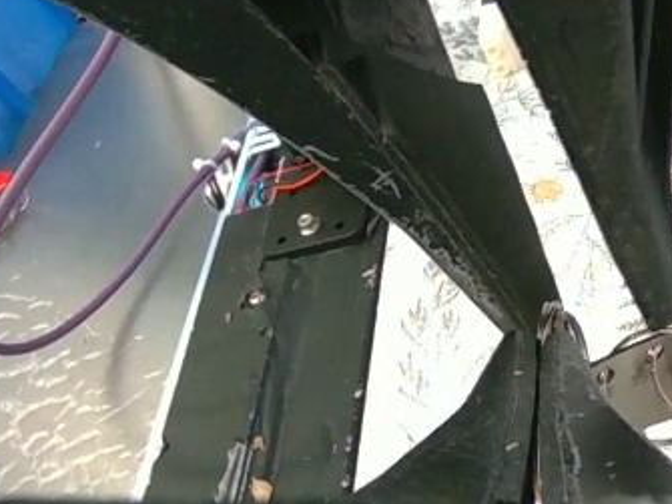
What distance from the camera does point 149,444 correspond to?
0.51 meters

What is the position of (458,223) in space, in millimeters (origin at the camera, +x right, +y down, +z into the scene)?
(21, -5, 146)

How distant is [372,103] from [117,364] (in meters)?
0.47

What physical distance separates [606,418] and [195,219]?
54.5 cm

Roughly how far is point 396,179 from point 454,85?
0.04 meters

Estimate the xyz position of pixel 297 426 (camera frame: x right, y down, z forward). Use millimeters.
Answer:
(-17, 90, 468)

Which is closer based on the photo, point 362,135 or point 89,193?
point 362,135

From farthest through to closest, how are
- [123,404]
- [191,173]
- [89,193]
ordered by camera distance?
[89,193], [191,173], [123,404]

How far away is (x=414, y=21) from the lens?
16.3 cm

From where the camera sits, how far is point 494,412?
0.335 feet

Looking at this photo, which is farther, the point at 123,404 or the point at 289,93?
the point at 123,404

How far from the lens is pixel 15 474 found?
554mm

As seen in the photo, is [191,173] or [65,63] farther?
[65,63]

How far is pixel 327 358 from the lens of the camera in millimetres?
488

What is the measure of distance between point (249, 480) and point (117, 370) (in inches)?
5.56

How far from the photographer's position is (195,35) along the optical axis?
12.4 cm

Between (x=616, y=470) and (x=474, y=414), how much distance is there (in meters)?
0.02

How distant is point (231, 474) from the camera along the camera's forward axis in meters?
0.47

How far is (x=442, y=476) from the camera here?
0.08 meters

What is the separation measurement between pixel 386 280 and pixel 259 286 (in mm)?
86

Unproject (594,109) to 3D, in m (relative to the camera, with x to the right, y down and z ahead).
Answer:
(0.038, -0.021, 0.122)

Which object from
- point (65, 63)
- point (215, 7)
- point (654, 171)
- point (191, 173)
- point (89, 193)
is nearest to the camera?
point (215, 7)

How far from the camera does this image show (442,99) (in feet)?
0.52
